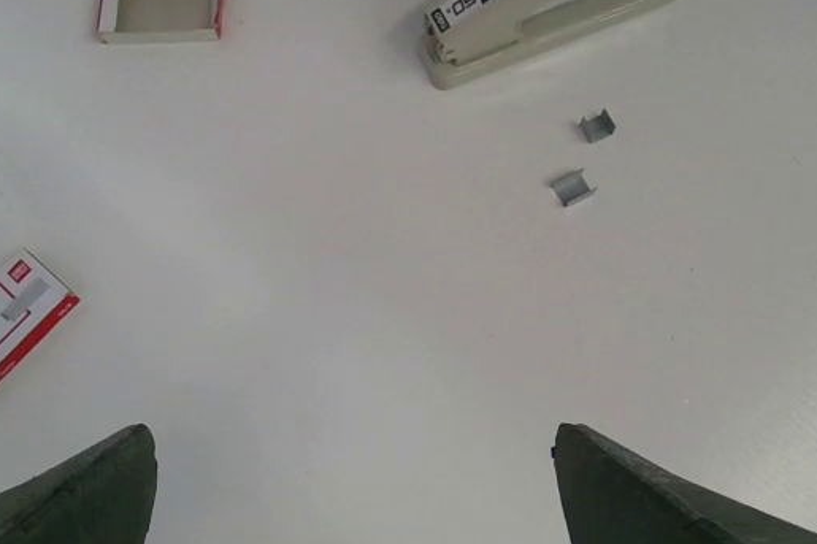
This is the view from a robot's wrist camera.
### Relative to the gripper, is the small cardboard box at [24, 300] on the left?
yes

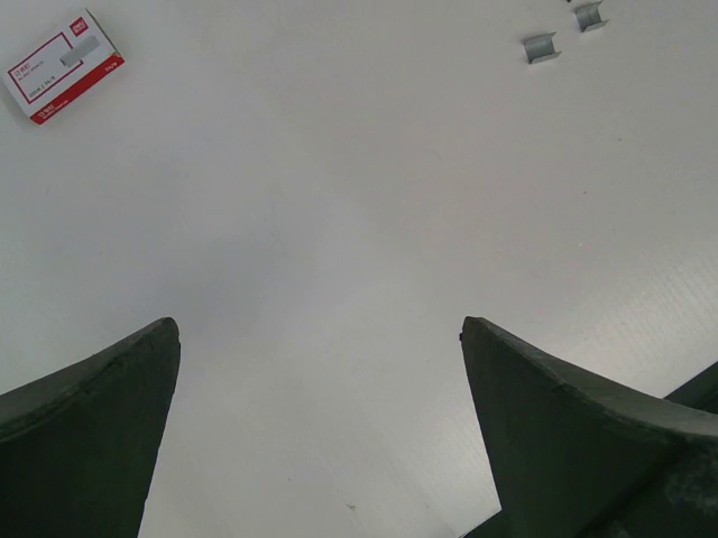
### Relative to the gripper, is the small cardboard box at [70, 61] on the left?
yes

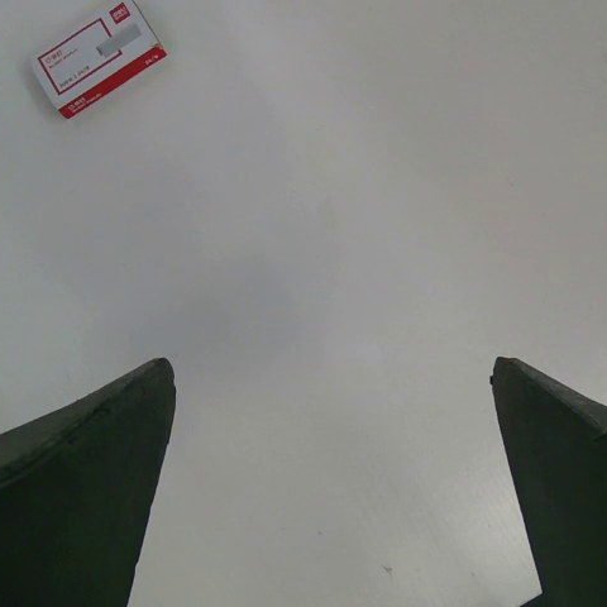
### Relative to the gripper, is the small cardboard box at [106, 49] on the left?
yes

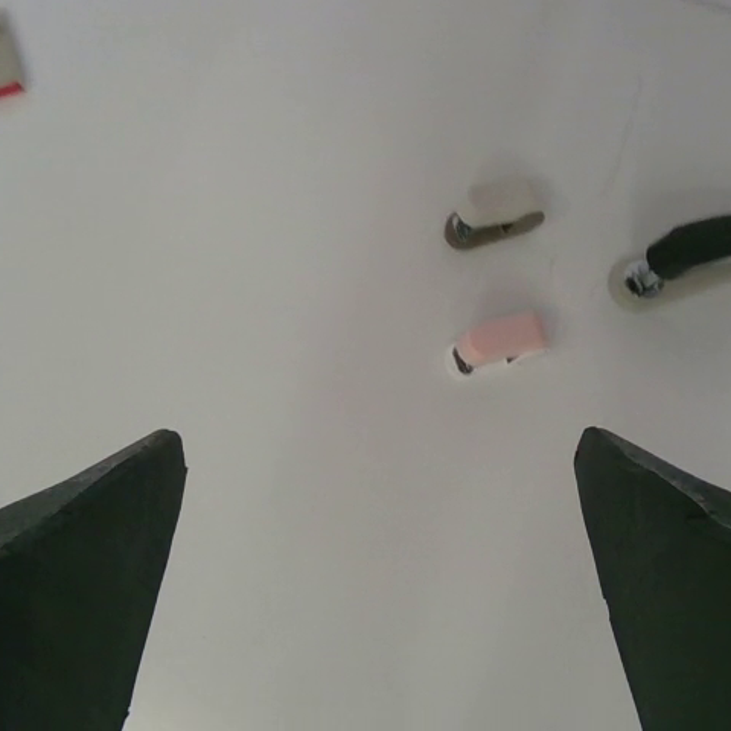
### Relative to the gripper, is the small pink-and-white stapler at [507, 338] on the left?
no

